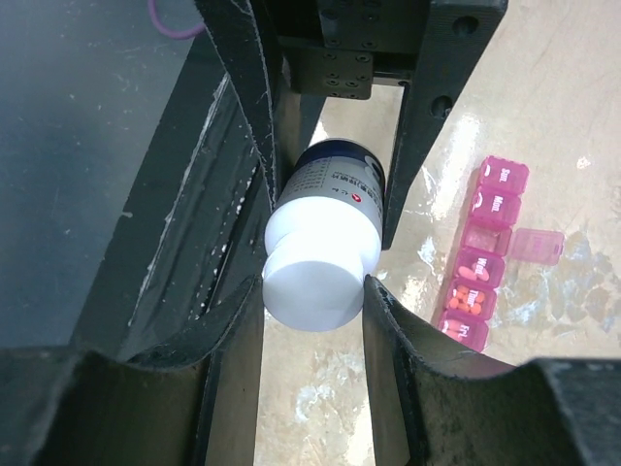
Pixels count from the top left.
Query: What's the z-distance of the spot at pixel column 257, row 440 from the camera in mm?
Result: 347 millimetres
Query: How big is the depth gap between the spot at pixel column 219, row 101 and the spot at pixel column 404, row 433 in mm?
Result: 309 millimetres
Query: What's the camera's distance to the spot at pixel column 49, row 109 in mm?
Result: 392 millimetres
Query: How much distance separates the camera from the spot at pixel column 544, row 345 in mm?
Result: 337 millimetres
Query: The spot at pixel column 544, row 345 is how far from the spot at pixel column 81, row 110 in mm?
Result: 504 millimetres
Query: What's the range from the camera to the spot at pixel column 7, row 321 in mm?
Result: 370 millimetres
Query: Give me the depth of the spot at pixel column 81, row 110. Give it in mm.
Result: 390 millimetres
